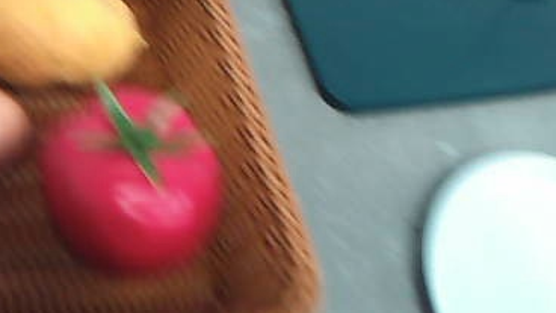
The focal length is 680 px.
Across, is the red tomato at (130, 223) bigger than 40 mm?
Answer: yes
